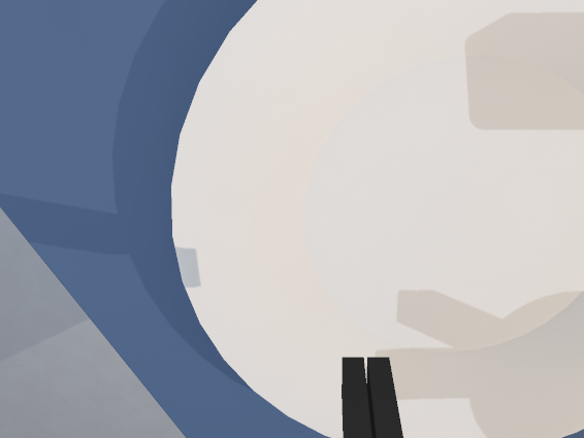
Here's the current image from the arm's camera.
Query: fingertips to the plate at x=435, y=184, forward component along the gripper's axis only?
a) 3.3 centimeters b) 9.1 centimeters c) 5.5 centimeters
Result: c
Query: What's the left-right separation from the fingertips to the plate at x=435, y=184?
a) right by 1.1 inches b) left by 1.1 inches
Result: a
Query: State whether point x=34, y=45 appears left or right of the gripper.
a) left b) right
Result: a
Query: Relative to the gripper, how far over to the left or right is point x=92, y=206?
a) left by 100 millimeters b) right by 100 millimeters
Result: a
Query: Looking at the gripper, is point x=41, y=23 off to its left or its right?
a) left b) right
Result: a
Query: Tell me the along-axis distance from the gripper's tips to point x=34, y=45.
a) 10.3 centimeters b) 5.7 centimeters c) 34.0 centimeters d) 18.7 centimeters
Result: b
